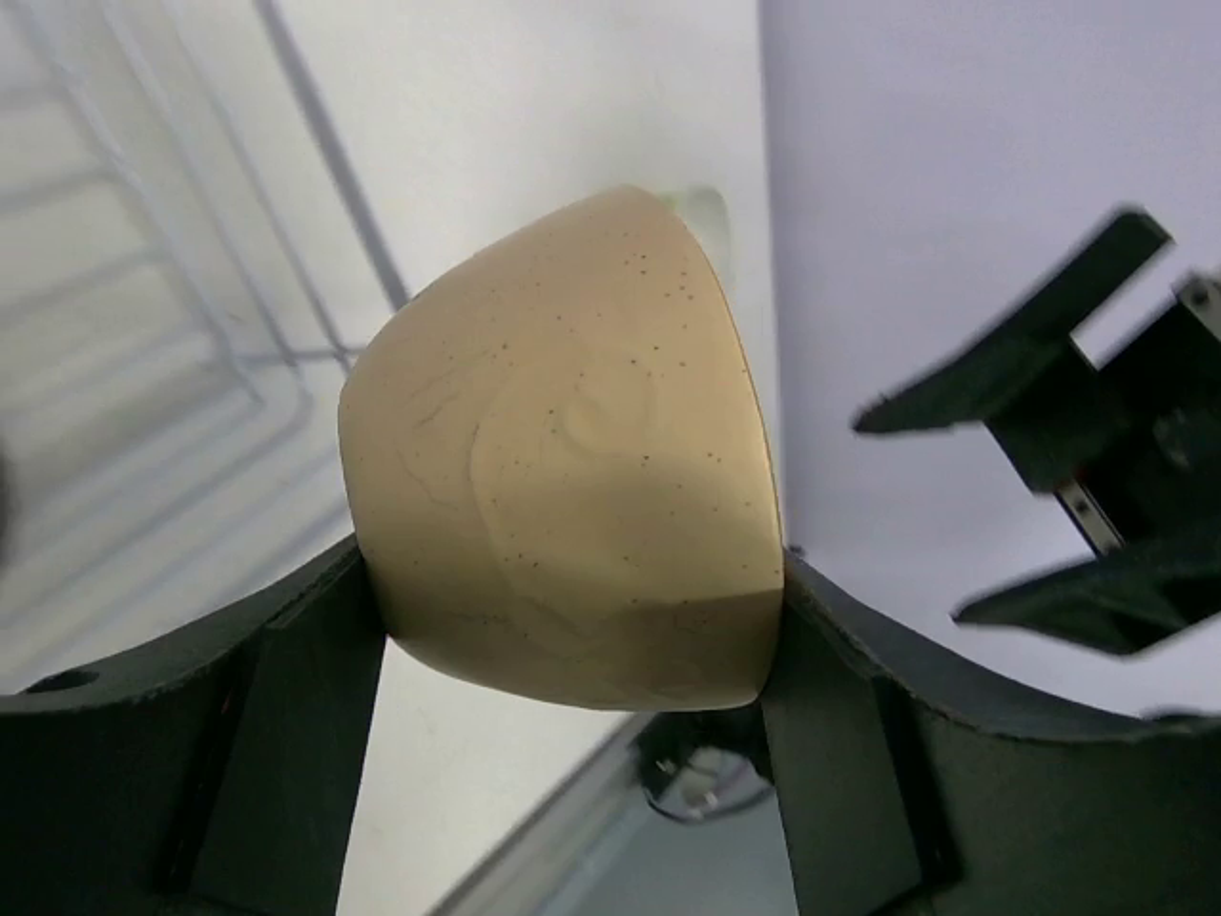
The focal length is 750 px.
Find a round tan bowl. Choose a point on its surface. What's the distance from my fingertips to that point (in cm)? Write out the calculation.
Where the fingertips would meet: at (578, 552), depth ~ 14.9 cm
Round tan bowl: at (558, 466), depth ~ 11.2 cm
Ahead = object depth - fingertip depth = 11.2 - 14.9 = -3.7 cm
Right of the fingertips ~ -0.2 cm
Down from the fingertips ~ -1.7 cm
Straight-line distance = sqrt(ahead**2 + right**2 + down**2) = sqrt((-3.7)**2 + (-0.2)**2 + (-1.7)**2) = 4.1 cm
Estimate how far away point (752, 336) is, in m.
0.774
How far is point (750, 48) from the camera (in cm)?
72.7
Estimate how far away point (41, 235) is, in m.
0.263
